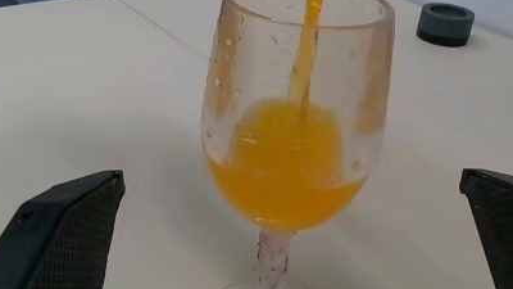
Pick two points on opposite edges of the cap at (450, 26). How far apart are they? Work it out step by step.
Real size ≈ 6.0 cm
Endpoints: (420, 20), (470, 30)
Size in pixels = √((470 − 420)² + (30 − 20)²) = 51 px
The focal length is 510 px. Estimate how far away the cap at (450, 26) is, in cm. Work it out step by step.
Depth = focal length × real size ÷ size in pixels = 510 × 6.0 ÷ 51 = 60.0 cm
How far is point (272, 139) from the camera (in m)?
0.180
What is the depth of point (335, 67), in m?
0.169
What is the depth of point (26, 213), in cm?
7.7
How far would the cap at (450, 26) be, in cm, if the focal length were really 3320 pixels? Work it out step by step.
Depth = focal length × real size ÷ size in pixels = 3320 × 6.0 ÷ 51 = 390.6 cm
